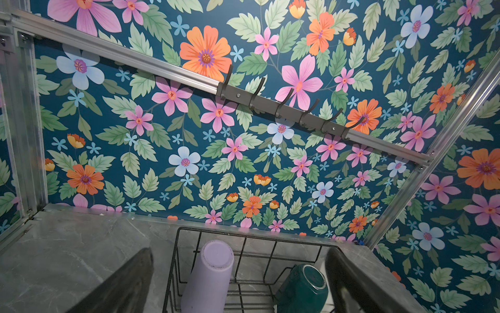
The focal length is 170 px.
offset from gripper axis to the lilac tumbler at <205, 291>: 5.4 centimeters to the left and 22.9 centimeters down
gripper approach distance the lilac tumbler at <205, 291>: 10.7 centimeters
